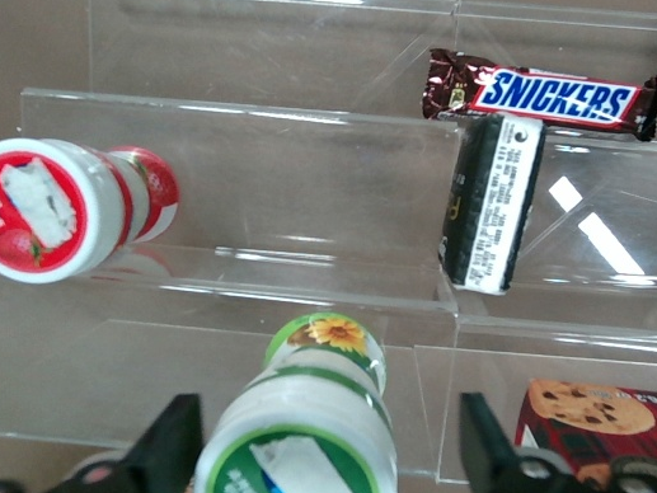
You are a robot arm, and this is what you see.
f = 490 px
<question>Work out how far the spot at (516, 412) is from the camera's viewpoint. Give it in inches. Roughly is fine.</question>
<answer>About 8 in from the camera.</answer>
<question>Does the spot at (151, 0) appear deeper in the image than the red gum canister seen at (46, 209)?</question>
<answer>yes</answer>
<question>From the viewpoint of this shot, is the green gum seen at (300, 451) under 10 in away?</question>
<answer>yes</answer>
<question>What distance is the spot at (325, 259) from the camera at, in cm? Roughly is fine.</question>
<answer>35 cm or so.</answer>
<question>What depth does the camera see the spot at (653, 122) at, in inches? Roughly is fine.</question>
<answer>It's roughly 11 in from the lens.</answer>
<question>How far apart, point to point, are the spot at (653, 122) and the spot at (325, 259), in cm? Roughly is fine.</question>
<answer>Around 23 cm, point to point.</answer>
